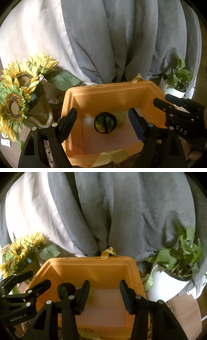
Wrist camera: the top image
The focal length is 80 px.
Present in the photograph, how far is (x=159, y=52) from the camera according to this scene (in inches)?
10.99

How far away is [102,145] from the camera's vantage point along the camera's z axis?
8.20 inches

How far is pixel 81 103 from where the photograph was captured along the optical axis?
0.238m

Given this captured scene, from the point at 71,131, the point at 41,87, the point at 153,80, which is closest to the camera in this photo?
the point at 71,131

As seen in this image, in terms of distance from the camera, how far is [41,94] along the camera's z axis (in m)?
0.163

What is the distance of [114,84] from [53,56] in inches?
8.49

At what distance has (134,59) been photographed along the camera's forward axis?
0.258 metres

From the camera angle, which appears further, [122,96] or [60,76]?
[122,96]

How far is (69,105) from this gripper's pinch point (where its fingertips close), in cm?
9.0

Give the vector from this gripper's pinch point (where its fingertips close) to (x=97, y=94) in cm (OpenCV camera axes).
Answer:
(-1.5, -1.5, 9.8)

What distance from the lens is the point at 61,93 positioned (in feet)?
1.138

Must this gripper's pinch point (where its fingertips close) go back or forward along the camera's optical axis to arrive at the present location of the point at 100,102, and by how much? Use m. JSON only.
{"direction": "forward", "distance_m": 0.118}

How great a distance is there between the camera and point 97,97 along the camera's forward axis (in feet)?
0.767

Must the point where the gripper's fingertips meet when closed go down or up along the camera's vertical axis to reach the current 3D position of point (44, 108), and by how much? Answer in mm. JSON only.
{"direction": "down", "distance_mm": 23}

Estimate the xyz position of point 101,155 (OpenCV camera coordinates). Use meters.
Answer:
(-0.001, 0.094, 0.081)

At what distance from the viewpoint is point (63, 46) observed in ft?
0.777

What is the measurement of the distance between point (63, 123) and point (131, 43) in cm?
31.0

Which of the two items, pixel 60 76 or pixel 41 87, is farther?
pixel 60 76

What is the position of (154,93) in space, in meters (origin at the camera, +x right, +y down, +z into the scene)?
(0.176, 0.019, 0.230)

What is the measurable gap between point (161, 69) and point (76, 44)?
43.8cm

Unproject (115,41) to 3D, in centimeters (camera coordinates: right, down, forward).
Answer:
(4.2, -15.1, 22.6)

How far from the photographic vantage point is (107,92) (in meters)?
0.232

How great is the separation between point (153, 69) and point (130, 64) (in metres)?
0.198

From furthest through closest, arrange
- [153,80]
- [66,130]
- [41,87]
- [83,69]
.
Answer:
1. [153,80]
2. [83,69]
3. [41,87]
4. [66,130]

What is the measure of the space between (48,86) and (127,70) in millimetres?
330

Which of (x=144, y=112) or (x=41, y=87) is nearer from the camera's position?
(x=41, y=87)

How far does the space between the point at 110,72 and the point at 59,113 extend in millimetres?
281
